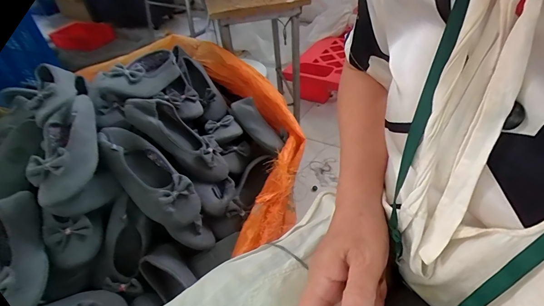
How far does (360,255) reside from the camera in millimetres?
248

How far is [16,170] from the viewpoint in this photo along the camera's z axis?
652 mm

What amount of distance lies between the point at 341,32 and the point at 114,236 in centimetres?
146.5

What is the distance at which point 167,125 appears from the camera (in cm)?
65.3

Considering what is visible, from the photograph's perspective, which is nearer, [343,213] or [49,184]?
[343,213]

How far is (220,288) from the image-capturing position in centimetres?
31.5

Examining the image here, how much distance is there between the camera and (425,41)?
209 mm

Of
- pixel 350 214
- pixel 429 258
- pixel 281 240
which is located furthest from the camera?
pixel 281 240

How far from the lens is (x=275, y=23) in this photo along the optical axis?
1234 mm

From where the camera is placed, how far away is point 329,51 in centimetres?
151.5

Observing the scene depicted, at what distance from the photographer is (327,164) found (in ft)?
3.67

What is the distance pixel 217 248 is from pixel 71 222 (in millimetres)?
274

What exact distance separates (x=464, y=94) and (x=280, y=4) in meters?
0.89

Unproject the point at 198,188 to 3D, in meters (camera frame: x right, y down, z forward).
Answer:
(-0.153, 0.073, 0.653)

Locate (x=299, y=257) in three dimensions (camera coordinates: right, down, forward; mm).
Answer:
(30, 111, 334)

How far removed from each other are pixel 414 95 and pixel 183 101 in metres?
0.70

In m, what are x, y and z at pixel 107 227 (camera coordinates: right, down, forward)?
(-0.321, 0.146, 0.612)

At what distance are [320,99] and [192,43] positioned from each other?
0.59 m

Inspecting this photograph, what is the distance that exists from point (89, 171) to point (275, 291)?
1.365ft

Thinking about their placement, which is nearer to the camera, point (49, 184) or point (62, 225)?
point (49, 184)

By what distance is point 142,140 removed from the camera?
62.6 centimetres

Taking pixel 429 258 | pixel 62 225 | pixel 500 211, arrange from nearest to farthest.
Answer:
1. pixel 500 211
2. pixel 429 258
3. pixel 62 225

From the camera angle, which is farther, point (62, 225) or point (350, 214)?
point (62, 225)
